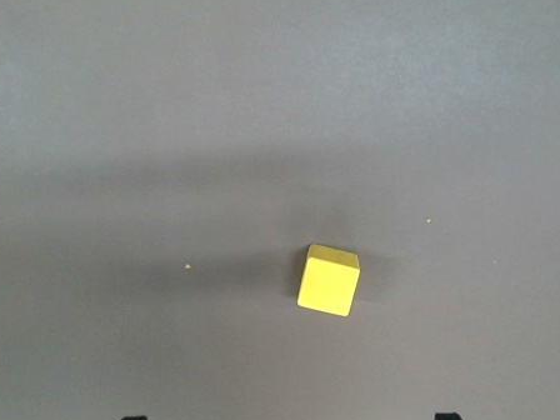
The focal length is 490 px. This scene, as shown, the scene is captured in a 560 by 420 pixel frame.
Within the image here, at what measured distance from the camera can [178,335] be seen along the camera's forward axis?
1.732ft

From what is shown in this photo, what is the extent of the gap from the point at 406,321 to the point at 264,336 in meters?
0.154

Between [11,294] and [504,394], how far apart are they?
1.801 ft

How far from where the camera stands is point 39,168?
1.652 feet

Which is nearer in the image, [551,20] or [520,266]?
[551,20]

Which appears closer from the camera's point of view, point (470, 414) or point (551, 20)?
point (551, 20)

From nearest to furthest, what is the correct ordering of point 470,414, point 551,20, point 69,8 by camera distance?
point 551,20 → point 69,8 → point 470,414

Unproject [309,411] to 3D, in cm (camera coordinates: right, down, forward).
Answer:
(3.3, 22.9, 53.2)

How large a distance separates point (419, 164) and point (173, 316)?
0.302 meters

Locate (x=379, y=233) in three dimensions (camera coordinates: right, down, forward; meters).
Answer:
(0.101, 0.023, 0.483)

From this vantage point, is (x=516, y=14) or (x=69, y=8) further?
(x=69, y=8)

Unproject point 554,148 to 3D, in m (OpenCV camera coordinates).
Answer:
(0.264, -0.060, 0.448)

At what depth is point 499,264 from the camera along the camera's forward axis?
476mm

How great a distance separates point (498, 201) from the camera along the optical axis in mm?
464

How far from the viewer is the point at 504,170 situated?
18.00 inches

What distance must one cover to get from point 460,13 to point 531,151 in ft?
0.478

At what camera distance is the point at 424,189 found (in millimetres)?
469

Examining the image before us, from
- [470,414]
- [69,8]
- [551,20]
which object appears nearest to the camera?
[551,20]

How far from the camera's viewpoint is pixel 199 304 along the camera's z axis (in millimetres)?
518

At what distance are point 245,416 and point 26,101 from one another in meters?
0.397

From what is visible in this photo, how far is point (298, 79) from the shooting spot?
0.461 m

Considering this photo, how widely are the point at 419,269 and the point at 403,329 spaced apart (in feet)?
0.227

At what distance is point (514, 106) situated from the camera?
444mm
